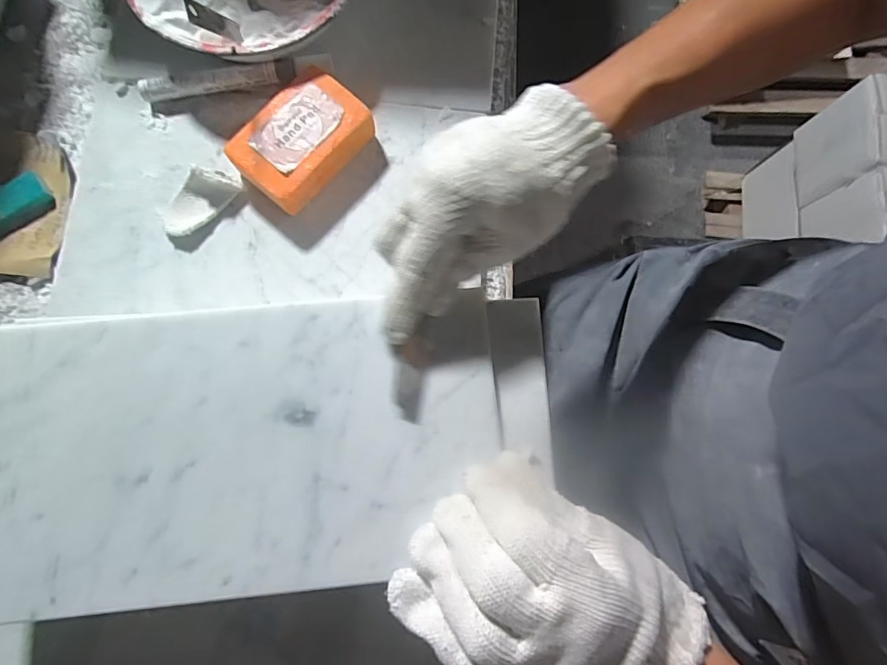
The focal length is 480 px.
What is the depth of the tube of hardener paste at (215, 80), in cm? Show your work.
Opposite edges: (139, 91), (295, 70)
Physical size ≈ 11.9 cm
Apparent size = √((295 − 139)² + (91 − 70)²) = 157 px
Depth = focal length × physical size / apparent size = 480 × 11.9 / 157 = 36.4 cm
